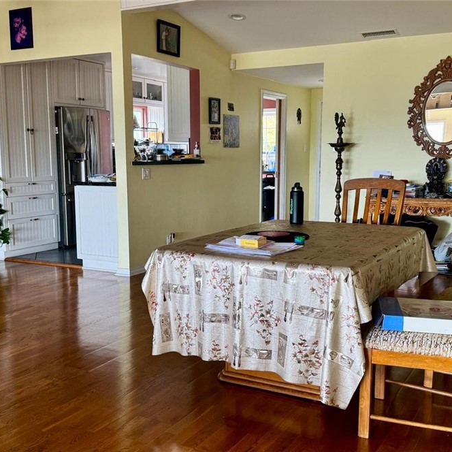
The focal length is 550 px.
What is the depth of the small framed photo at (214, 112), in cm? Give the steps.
Edges: (214, 97), (214, 124)
Actual span ~ 30.4 cm
Span in pixels = 124 - 97 = 27 px
Depth = focal length * actual span / span in pixels = 550 * 30.4 / 27 = 619.3 cm
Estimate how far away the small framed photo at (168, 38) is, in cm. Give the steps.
Edges: (168, 21), (168, 55)
Actual span ~ 32.5 cm
Span in pixels = 55 - 21 = 34 px
Depth = focal length * actual span / span in pixels = 550 * 32.5 / 34 = 525.7 cm
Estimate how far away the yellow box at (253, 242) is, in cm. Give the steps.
Edges: (235, 241), (267, 242)
Actual span ~ 13.8 cm
Span in pixels = sqrt((267 - 235)**2 + (242 - 241)**2) = 32 px
Depth = focal length * actual span / span in pixels = 550 * 13.8 / 32 = 237.2 cm
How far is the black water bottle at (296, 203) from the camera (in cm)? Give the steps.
Edges: (296, 182), (296, 224)
Actual span ~ 24.1 cm
Span in pixels = 224 - 182 = 42 px
Depth = focal length * actual span / span in pixels = 550 * 24.1 / 42 = 315.6 cm
